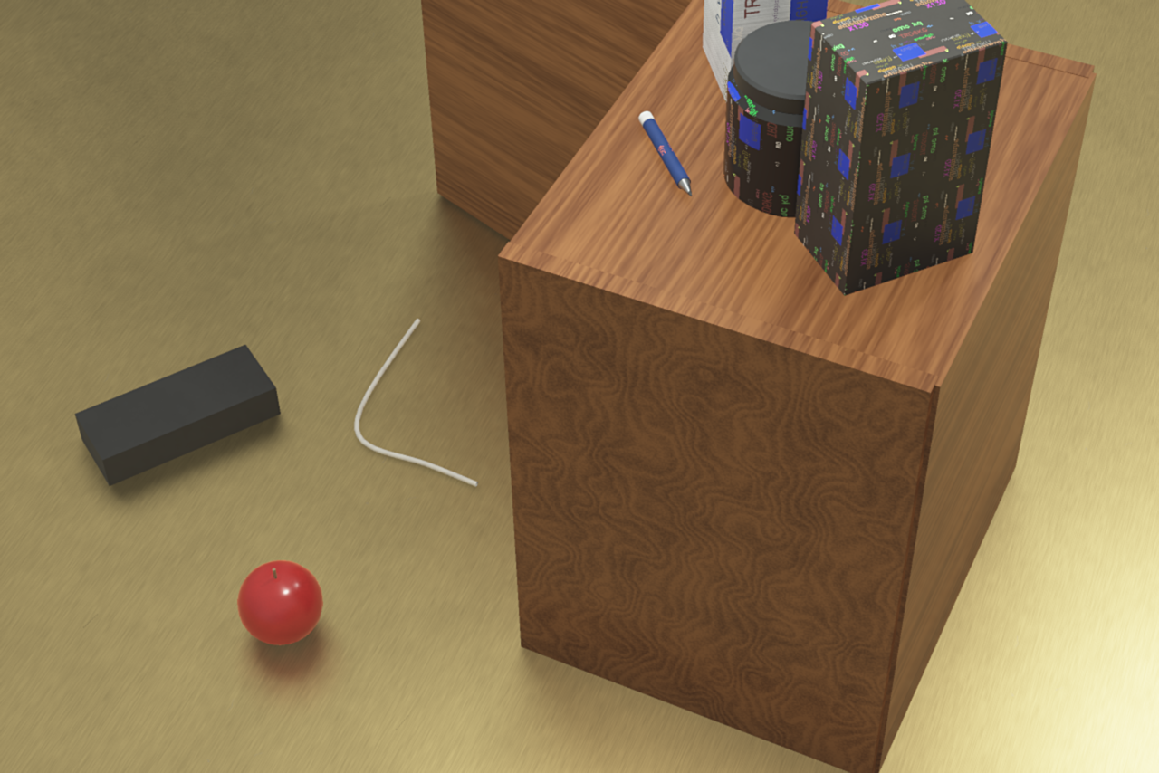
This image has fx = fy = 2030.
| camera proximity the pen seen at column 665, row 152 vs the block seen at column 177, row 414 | The pen |
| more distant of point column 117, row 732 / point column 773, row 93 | Point column 117, row 732 |
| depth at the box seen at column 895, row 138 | 1.17m |
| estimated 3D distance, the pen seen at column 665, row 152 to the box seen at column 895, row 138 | 0.21m |
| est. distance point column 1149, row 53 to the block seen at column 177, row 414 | 1.06m |
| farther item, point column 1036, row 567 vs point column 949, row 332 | Point column 1036, row 567 |
